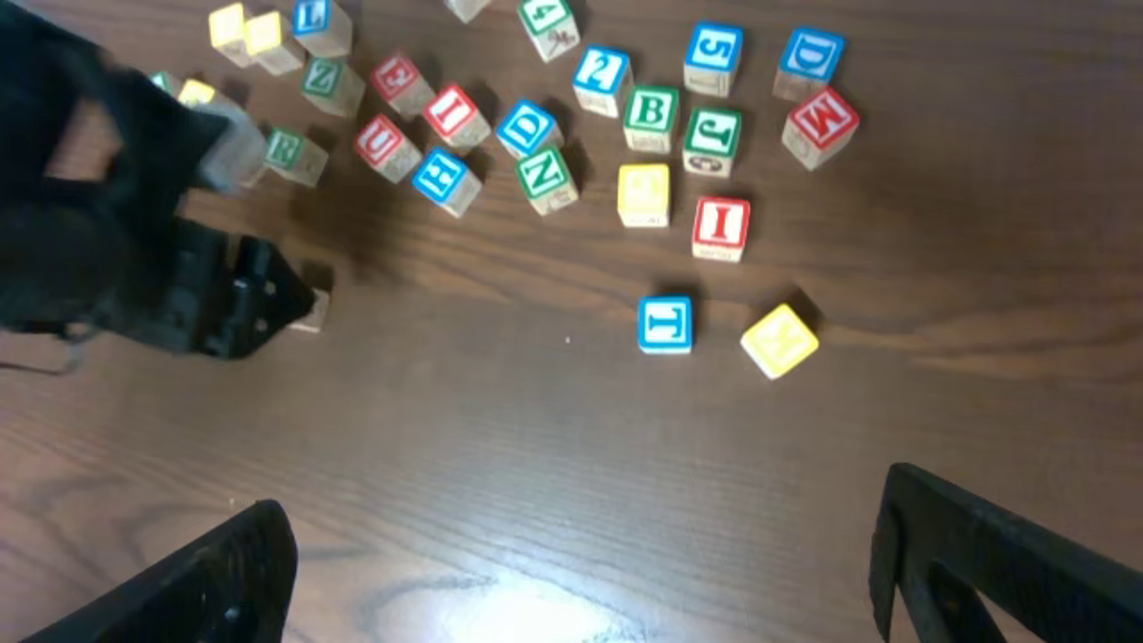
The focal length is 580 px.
Q1. A hand sweeping in sideways from the right side of the frame would come level with which one first, the pale block at (645, 179) or the yellow block at (263, 27)?
A1. The pale block

Q2. Working up from the photo's lower edge, would the yellow block at (263, 27) be met later than the pale block at (645, 179)?
A2. Yes

Q3. Would a hand coming straight in from the right edge of the frame pass the yellow block at (263, 27)'s horizontal position before reaching the pale block at (645, 179)'s?
A3. No

